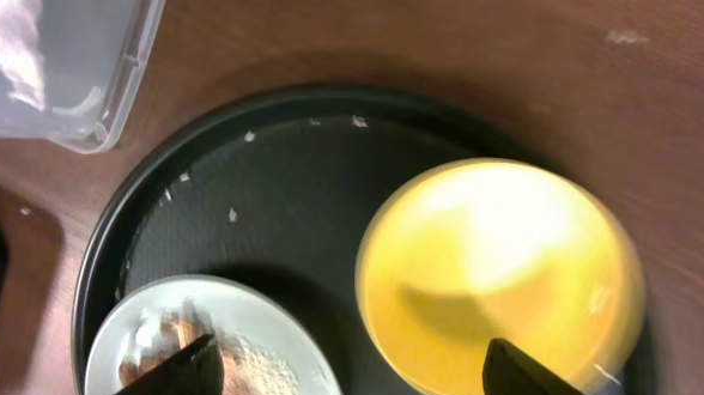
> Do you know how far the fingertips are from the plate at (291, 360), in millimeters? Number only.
172
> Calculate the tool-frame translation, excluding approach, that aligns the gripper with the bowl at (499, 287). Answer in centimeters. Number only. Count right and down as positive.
(8.7, 5.9)
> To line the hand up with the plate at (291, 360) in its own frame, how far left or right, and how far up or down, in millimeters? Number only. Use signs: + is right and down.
(-36, 120)
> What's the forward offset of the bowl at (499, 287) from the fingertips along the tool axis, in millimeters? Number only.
113
